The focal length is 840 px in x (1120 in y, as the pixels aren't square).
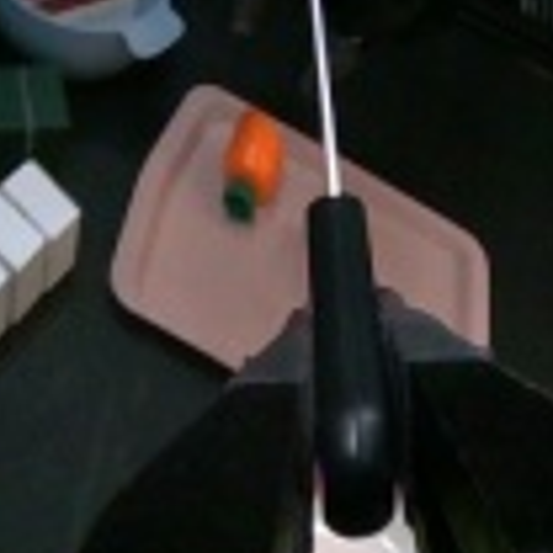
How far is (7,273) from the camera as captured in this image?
1.322 feet

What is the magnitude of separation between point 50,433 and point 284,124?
223 millimetres

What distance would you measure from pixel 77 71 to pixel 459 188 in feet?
0.854

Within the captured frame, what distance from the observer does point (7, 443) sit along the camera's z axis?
404mm

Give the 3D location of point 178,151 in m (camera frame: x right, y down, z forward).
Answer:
(-0.058, -0.057, 0.504)

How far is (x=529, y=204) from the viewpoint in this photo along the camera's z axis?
585 millimetres

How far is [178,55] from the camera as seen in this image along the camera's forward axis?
1.808 ft

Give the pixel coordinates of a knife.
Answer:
[342, 332]

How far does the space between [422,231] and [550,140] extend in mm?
157

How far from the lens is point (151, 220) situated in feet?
1.563

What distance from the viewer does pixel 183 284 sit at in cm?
46.9

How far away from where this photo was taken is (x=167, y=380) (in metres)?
0.443

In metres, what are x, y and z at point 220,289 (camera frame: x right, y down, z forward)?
(-0.031, 0.005, 0.475)

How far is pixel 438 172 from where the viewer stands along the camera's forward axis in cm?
57.3

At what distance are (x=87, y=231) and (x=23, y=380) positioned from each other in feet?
0.255
